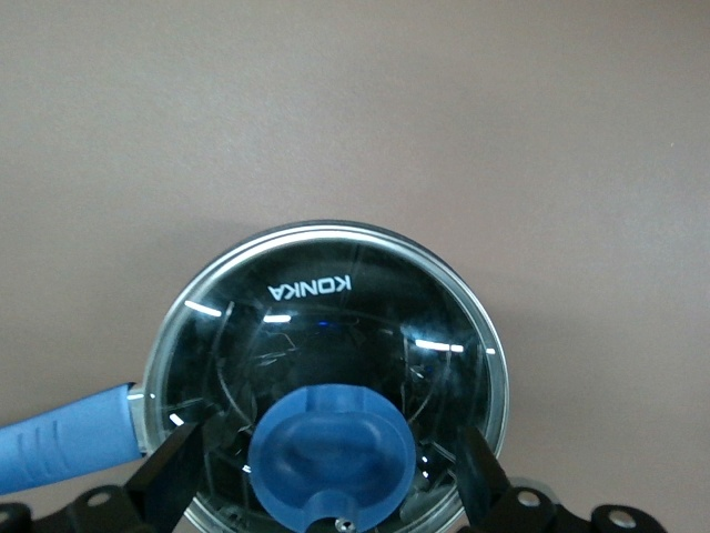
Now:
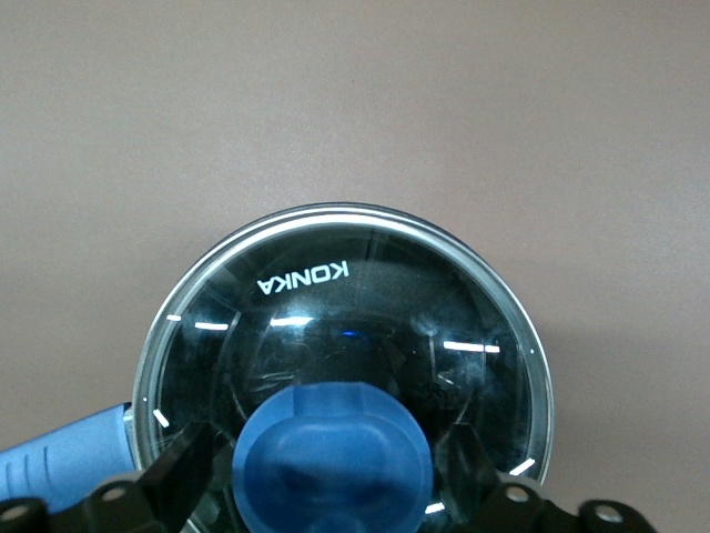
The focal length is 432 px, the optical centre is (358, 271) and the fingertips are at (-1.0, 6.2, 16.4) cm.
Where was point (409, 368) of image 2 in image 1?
[388, 363]
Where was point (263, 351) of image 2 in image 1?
[269, 349]
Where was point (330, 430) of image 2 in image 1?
[332, 423]
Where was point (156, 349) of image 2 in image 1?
[168, 340]
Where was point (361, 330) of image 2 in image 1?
[354, 333]
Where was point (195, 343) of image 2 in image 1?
[207, 338]
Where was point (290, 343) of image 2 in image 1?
[293, 344]
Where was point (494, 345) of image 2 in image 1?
[458, 345]
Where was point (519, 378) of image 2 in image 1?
[479, 373]
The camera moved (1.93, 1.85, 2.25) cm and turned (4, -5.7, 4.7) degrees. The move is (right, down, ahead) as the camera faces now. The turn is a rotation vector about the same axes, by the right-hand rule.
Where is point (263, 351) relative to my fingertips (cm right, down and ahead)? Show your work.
Match in image 1: (269, 349)
Lens distortion: small
Without the rotation = (269, 349) rotated by (-4, 5.7, -4.7) degrees = (320, 385)
Shift in x = 320 - 263 = 57 px
Pixels from centre = 320 - 358 = -38 px
Depth = (focal length · move right - pixels from centre · move ahead) / shift = (432 · 1.93 - (-38) · 2.25) / 57 = (833.76 - (-85.5)) / 57 = 919.26 / 57 = 16.1 cm
Right of the camera = (x - centre x) · depth / focal length = (263 - 358) · 16.1 / 432 = -3.5 cm
Down from the camera = (y - centre y) · depth / focal length = (351 - 271) · 16.1 / 432 = 3.0 cm
Offset = (right, down, depth) - fingertips = (-3.5, 3.0, 16.1) - (-1.0, 6.2, 16.4) = (-2.5, -3.2, -0.3) cm
Between the fingers? no
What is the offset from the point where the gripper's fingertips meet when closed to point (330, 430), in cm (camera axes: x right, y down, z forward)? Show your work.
Match in image 1: (332, 423)
Lens distortion: small
Without the rotation = (332, 423) rotated by (-4, 5.7, -4.7) degrees = (389, 458)
Shift in x = 389 - 330 = 59 px
Pixels from centre = 389 - 358 = 31 px
Depth = (focal length · move right - pixels from centre · move ahead) / shift = (432 · 1.93 - 31 · 2.25) / 59 = (833.76 - 69.75) / 59 = 764.01 / 59 = 12.9 cm
Right of the camera = (x - centre x) · depth / focal length = (330 - 358) · 12.9 / 432 = -0.8 cm
Down from the camera = (y - centre y) · depth / focal length = (430 - 271) · 12.9 / 432 = 4.7 cm
Offset = (right, down, depth) - fingertips = (-0.8, 4.7, 12.9) - (-1.0, 6.2, 16.4) = (0.2, -1.5, -3.5) cm
Between the fingers? maybe
